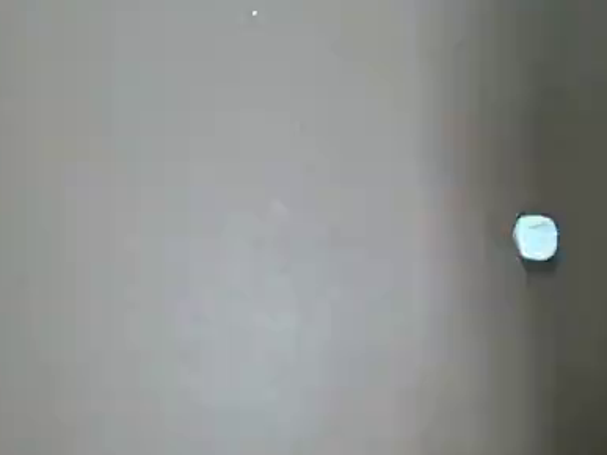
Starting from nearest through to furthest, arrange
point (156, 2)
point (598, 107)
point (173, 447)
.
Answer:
point (598, 107), point (156, 2), point (173, 447)

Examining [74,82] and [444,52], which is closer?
[444,52]

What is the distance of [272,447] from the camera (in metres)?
0.63

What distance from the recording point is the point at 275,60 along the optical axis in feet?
1.92

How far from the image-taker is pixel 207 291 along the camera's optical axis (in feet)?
2.02

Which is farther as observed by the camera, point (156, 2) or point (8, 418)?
point (8, 418)

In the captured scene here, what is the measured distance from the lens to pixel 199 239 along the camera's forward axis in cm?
61.2

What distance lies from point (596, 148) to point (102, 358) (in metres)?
0.53

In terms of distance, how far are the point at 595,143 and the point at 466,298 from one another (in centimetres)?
18.6

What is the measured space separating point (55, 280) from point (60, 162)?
0.389ft

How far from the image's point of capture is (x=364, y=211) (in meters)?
0.59

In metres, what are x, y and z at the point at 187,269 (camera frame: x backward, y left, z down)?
(-0.617, 0.115, 0.043)

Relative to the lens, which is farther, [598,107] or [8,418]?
[8,418]

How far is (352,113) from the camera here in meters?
0.58

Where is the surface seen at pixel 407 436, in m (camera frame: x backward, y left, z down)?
(-0.607, -0.107, 0.217)

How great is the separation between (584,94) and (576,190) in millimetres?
86

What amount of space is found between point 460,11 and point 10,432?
62.9cm

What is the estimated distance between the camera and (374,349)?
0.60 metres

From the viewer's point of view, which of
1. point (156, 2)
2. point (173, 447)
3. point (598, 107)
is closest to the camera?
point (598, 107)

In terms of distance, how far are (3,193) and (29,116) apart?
8.1 cm

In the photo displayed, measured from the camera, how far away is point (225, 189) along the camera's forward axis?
60.4 cm

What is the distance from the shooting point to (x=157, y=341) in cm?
62.9

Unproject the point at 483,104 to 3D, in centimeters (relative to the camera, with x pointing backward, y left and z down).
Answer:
(-56.6, -16.6, -11.3)
